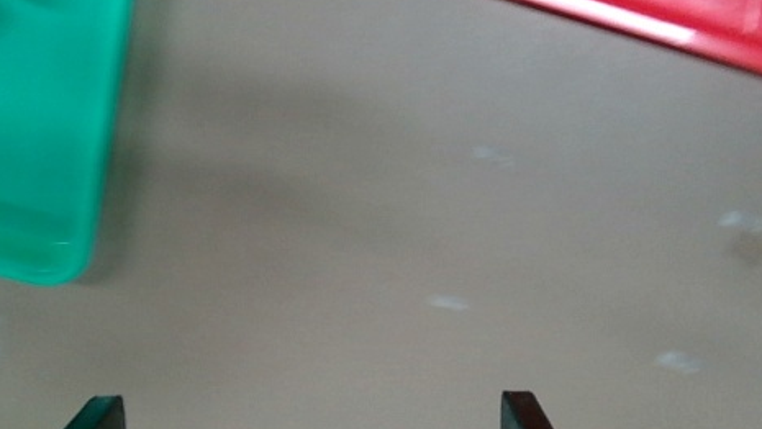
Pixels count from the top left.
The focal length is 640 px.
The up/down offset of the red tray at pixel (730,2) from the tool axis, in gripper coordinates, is 0.155 m up.
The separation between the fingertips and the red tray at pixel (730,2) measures 0.448 m.
